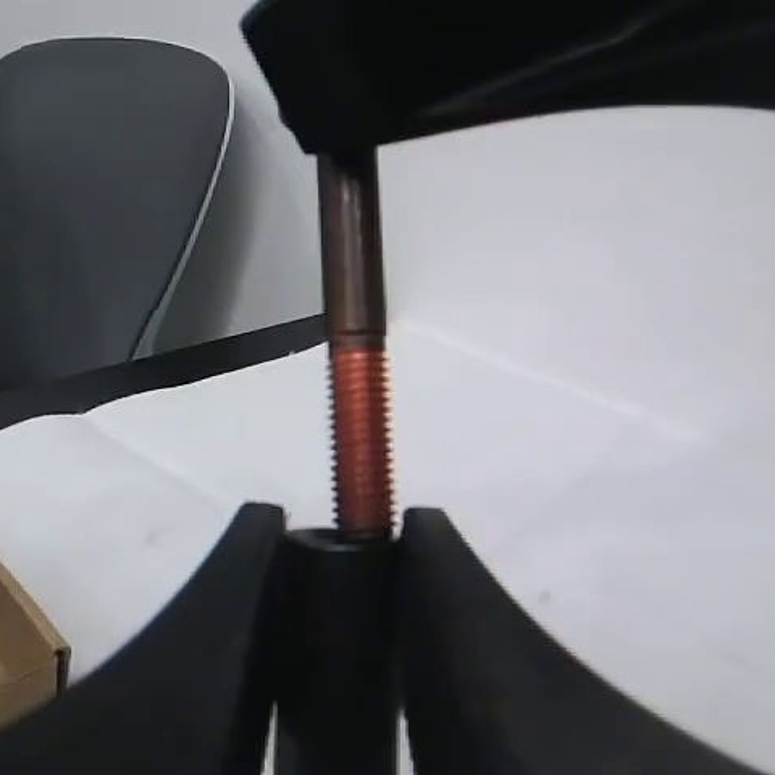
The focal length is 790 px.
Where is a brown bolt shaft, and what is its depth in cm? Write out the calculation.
Pixel: (351, 209)
Opposite edges: (346, 153), (367, 535)
Span in the image = √((367 − 346)² + (535 − 153)²) = 383 px
Actual span ≈ 5.3 cm
Distance from the camera = focal length × actual span / span in the image = 790 × 5.3 / 383 = 10.9 cm
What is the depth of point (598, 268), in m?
0.728
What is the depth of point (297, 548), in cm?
10.7
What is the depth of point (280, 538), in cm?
10.6
